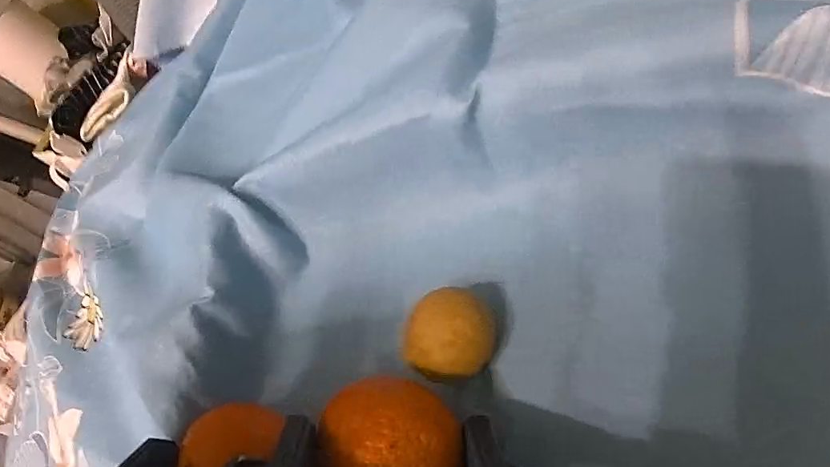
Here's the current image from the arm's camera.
For my lab report, what is the width of the yellow-green fruit located at 450,335 in cm?
Answer:
I'd estimate 2.5 centimeters.
Depth to the blue flowered cloth, please. I need it in cm.
Answer:
The blue flowered cloth sits about 10.9 centimeters away.
